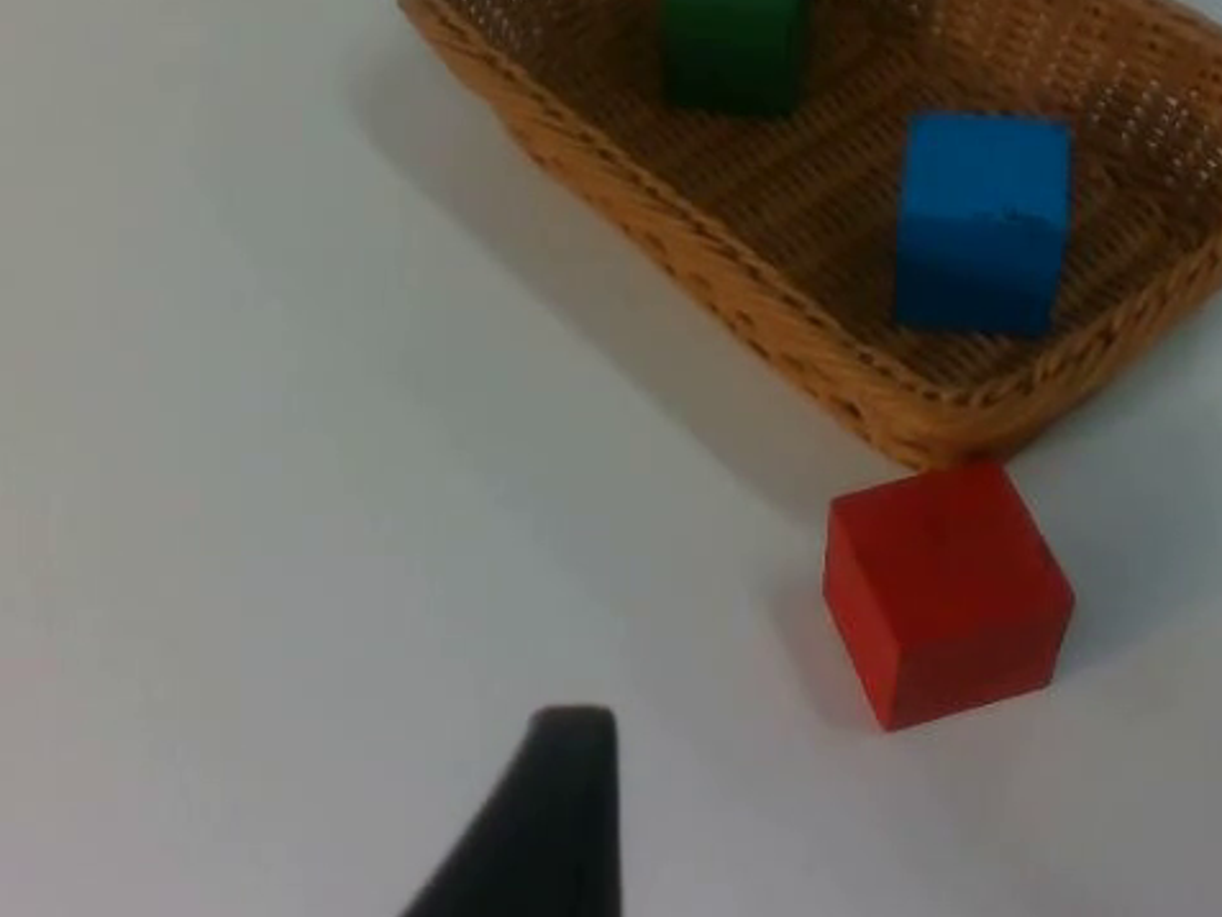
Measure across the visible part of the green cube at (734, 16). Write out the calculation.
Physical size ≈ 5.1 cm
Opposite edges: (661, 10), (806, 22)
Apparent size = √((806 − 661)² + (22 − 10)²) = 145 px
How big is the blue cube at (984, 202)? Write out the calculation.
Physical size ≈ 6.7 cm
Opposite edges: (976, 329), (990, 117)
Apparent size = √((990 − 976)² + (329 − 117)²) = 212 px
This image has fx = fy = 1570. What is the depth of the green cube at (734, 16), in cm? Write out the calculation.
Depth = focal length × physical size / apparent size = 1570 × 5.1 / 145 = 55.2 cm
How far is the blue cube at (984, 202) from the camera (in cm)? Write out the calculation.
Depth = focal length × physical size / apparent size = 1570 × 6.7 / 212 = 49.6 cm
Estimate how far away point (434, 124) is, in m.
0.600
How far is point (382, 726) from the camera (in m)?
0.433
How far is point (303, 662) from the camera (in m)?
0.447
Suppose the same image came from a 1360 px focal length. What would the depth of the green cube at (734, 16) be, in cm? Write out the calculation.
Depth = focal length × physical size / apparent size = 1360 × 5.1 / 145 = 47.8 cm
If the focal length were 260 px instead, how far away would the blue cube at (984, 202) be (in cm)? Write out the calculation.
Depth = focal length × physical size / apparent size = 260 × 6.7 / 212 = 8.2 cm
